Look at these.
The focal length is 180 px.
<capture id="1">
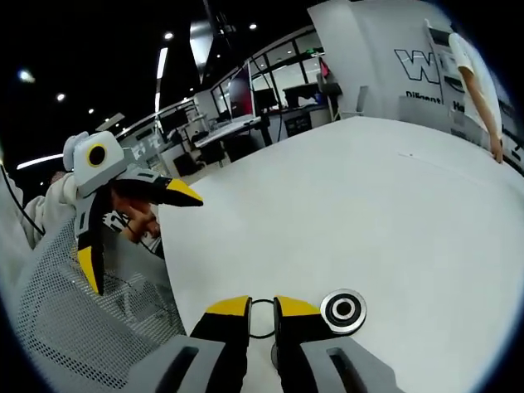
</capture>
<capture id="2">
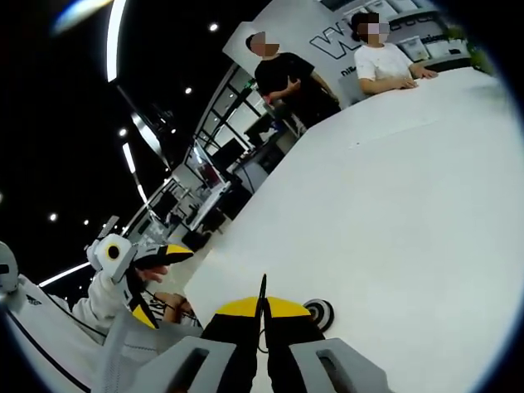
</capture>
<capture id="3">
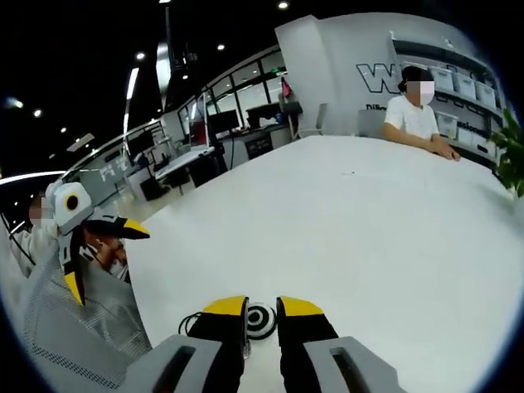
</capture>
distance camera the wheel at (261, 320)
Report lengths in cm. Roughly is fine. around 15 cm
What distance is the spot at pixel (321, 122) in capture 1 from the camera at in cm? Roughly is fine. around 195 cm
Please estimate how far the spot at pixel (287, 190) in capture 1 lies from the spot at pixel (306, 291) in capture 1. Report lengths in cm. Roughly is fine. around 21 cm
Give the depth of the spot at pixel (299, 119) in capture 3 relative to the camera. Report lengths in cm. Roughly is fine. around 210 cm
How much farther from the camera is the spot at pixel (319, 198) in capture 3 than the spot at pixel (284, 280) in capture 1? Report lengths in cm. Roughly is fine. 20 cm
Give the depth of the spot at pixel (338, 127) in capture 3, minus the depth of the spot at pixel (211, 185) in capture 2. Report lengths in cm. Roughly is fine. 93 cm
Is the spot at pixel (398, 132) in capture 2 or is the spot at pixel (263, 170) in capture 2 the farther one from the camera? the spot at pixel (263, 170) in capture 2
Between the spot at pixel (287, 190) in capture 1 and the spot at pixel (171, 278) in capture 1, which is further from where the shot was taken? the spot at pixel (287, 190) in capture 1
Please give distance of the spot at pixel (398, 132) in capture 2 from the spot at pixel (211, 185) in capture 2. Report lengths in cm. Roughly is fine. around 82 cm
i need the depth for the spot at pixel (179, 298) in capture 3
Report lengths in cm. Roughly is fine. around 21 cm
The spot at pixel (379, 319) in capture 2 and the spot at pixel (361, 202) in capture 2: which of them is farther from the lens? the spot at pixel (361, 202) in capture 2
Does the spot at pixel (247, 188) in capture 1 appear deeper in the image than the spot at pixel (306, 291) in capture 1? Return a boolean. true
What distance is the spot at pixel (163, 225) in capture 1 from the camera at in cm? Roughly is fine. around 35 cm
